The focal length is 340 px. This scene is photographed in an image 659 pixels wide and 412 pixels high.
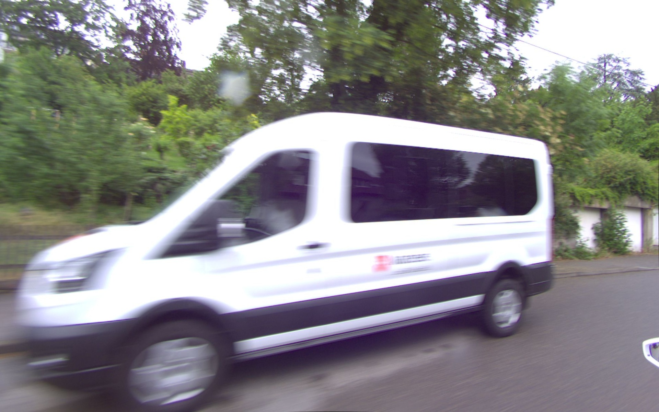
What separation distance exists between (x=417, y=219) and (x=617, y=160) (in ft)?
57.1

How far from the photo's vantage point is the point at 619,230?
1471 cm

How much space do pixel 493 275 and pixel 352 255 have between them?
2.17 meters

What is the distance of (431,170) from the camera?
11.9 ft

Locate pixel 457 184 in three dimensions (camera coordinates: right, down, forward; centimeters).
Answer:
(138, -26, 372)

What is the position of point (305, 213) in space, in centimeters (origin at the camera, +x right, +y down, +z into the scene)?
(-22, 4, 293)

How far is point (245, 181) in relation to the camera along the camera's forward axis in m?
2.70

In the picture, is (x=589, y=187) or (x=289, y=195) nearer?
(x=289, y=195)

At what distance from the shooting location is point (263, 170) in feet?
9.32

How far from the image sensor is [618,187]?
16.0 metres

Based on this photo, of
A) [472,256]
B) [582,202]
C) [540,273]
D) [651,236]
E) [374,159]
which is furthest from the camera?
[651,236]

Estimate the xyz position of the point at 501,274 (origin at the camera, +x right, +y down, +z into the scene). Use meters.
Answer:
(2.31, 0.86, 4.60)

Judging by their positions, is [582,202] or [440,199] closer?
[440,199]

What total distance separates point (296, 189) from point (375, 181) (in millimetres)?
798

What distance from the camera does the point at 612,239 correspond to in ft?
48.0

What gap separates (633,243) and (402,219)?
19461 millimetres

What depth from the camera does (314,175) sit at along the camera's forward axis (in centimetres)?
297

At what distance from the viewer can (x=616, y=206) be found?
1638 centimetres

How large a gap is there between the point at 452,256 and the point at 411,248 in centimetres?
61

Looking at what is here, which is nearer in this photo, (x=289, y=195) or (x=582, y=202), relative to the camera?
(x=289, y=195)

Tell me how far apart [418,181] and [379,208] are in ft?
1.88

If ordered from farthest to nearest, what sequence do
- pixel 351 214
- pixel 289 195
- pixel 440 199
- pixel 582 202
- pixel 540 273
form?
1. pixel 582 202
2. pixel 540 273
3. pixel 440 199
4. pixel 351 214
5. pixel 289 195

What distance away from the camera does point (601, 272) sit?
29.2ft
